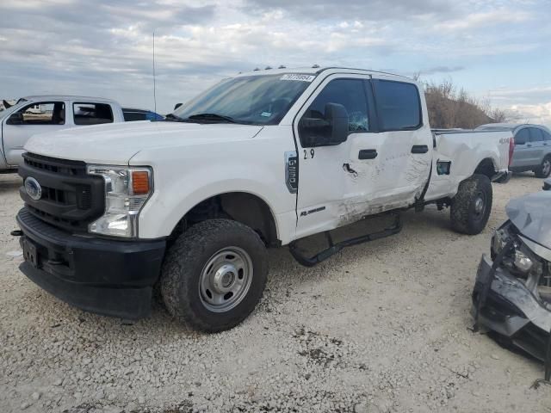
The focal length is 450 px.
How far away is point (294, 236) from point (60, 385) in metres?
2.00

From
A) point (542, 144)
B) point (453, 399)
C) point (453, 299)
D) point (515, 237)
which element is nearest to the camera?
point (453, 399)

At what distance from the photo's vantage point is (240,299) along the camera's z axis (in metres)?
3.41

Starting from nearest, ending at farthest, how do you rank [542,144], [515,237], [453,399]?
[453,399]
[515,237]
[542,144]

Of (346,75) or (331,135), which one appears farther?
(346,75)

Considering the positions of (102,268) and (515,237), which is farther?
(515,237)

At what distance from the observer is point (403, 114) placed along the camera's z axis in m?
4.95

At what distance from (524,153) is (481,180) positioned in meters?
8.49

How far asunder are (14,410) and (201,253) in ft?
4.51

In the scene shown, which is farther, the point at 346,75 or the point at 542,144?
the point at 542,144

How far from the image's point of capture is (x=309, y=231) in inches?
155

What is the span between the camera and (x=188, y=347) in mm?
3158

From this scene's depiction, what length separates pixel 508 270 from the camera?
321 cm

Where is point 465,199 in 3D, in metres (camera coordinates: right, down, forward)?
(2.50, -0.10, 5.89)

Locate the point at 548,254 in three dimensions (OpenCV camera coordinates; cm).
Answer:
(180, 31, 295)

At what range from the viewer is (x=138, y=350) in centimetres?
311

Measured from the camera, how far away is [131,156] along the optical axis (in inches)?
107

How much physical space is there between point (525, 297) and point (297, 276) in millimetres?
2085

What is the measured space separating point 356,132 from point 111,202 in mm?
2405

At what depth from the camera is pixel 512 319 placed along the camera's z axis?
3.01m

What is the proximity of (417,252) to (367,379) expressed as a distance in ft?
9.23

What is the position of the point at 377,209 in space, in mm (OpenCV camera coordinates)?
(1063, 31, 4664)

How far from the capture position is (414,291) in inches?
167
